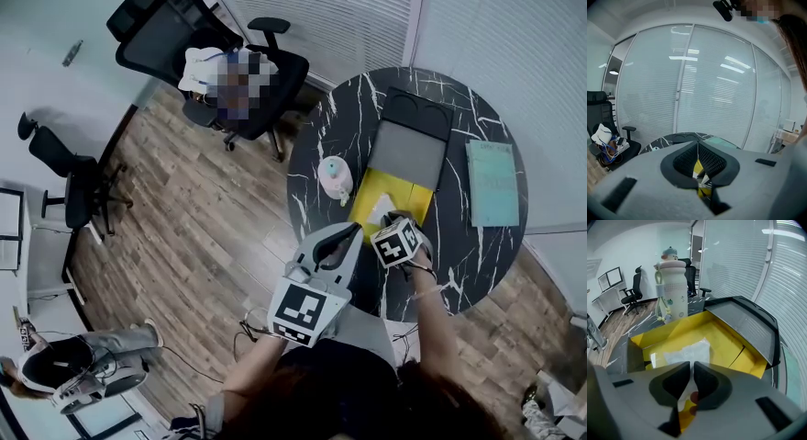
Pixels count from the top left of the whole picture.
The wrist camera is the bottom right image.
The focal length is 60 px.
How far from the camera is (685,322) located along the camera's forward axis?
6.19 inches

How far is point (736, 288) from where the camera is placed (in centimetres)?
51.2

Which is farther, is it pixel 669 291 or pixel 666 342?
pixel 666 342

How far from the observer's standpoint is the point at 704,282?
97.9 centimetres

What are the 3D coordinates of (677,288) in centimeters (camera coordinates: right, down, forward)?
(-4.0, -8.5, 11.6)

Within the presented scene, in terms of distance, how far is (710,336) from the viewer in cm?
17.6

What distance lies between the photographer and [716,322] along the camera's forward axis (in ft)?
0.709

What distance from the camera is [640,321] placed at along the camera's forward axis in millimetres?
190

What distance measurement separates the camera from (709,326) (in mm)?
200

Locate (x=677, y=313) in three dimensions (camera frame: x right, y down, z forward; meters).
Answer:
(-0.049, -0.041, 0.153)

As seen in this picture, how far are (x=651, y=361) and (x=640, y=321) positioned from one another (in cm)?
17.2

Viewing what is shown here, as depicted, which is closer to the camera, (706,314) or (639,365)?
(639,365)

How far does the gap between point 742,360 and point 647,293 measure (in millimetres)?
2577

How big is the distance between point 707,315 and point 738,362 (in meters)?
0.150

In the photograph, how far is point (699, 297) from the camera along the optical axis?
0.389 metres

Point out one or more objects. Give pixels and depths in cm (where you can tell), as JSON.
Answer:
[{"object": "clear plastic bag", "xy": [688, 350]}, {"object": "open yellow box", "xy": [726, 338], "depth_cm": 17.6}]

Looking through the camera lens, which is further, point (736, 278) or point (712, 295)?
point (712, 295)

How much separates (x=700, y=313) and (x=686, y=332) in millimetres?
64
